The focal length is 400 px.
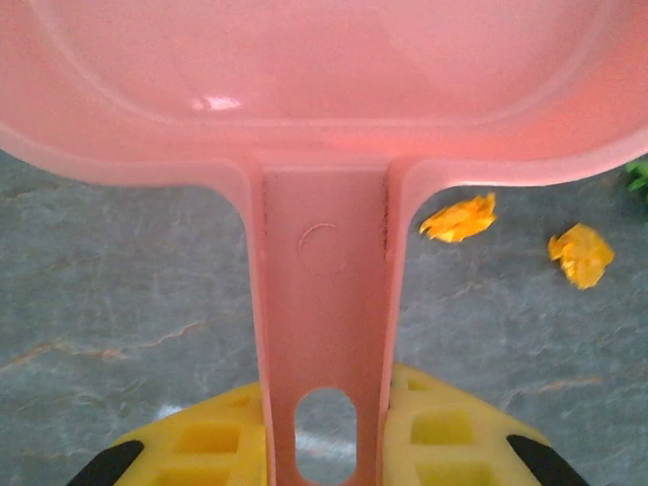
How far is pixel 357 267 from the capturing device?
70mm

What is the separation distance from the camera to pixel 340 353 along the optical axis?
75 mm

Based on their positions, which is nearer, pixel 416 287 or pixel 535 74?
pixel 535 74

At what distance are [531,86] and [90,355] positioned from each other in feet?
1.06

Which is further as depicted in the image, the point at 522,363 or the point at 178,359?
the point at 522,363

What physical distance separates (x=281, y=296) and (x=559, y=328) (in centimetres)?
33.2

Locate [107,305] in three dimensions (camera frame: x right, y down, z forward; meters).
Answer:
(-0.159, 0.046, 0.297)

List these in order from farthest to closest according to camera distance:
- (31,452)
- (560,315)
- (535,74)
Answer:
(560,315) → (31,452) → (535,74)

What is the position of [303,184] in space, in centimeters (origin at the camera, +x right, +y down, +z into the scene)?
(-0.3, -1.0, 6.7)

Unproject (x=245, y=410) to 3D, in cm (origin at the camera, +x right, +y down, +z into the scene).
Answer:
(-1.4, 3.1, 7.3)

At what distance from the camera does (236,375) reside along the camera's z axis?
0.30 m

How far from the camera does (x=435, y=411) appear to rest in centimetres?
7.0

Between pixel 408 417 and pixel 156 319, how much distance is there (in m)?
0.27

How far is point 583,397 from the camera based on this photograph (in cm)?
32.4

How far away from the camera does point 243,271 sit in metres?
0.31

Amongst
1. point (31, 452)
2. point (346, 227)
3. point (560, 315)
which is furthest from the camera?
point (560, 315)

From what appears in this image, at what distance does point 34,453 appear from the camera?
288 millimetres

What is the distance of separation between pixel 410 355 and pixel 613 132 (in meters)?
0.27

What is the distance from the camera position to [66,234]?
298mm

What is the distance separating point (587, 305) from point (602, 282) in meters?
0.02

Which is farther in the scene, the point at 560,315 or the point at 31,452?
the point at 560,315

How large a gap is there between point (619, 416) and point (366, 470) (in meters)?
0.35

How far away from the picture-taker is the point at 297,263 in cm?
7.0
